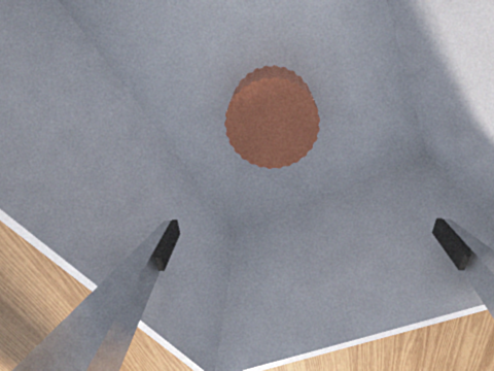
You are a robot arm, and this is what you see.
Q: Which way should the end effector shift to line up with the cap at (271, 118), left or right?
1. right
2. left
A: 2. left
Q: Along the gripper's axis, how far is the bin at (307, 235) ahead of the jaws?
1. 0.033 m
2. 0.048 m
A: 1. 0.033 m
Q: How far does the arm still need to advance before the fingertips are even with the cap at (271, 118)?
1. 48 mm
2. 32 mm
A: 2. 32 mm
